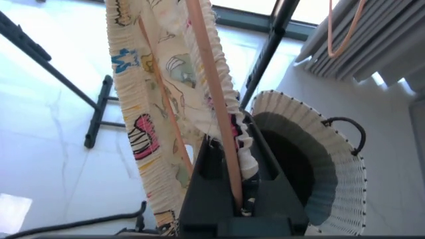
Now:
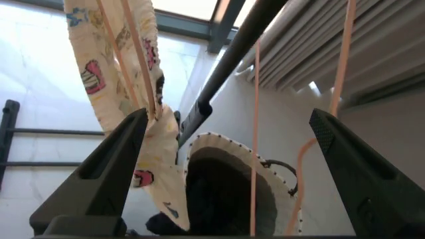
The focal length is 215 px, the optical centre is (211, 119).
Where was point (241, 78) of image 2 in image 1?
[299, 67]
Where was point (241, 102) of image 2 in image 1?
[299, 89]
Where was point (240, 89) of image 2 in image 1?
[298, 79]
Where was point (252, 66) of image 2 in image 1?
[310, 57]
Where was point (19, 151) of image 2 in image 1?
[110, 114]
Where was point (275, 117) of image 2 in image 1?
[333, 106]
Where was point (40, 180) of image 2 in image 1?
[122, 139]
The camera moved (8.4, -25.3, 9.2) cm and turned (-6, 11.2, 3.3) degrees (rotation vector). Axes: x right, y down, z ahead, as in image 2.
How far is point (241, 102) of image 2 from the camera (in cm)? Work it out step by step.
In image 1: (299, 89)
Lens distortion: small
With the camera's turn undone = (299, 89) rotated by (6, -11.2, -3.3) degrees = (252, 64)
Shift in y = 64 − 102 = -38 px
Pixels from centre = 64 − 119 = -55 px
Depth = (focal length × move down − pixels from centre × move ahead) / shift = (215 × (-25.3) − (-55) × 9.2) / (-38) = (-5439.5 − (-506)) / (-38) = -4933.5 / (-38) = 129.8 cm
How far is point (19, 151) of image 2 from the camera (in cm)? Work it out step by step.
In image 1: (110, 114)
Lens distortion: small
With the camera's turn undone = (110, 114) rotated by (6, -11.2, -3.3) degrees = (51, 97)
Shift in y = 97 − 151 = -54 px
Pixels from centre = 97 − 119 = -22 px
Depth = (focal length × move down − pixels from centre × move ahead) / shift = (215 × (-25.3) − (-22) × 9.2) / (-54) = (-5439.5 − (-202.4)) / (-54) = -5237.1 / (-54) = 97.0 cm
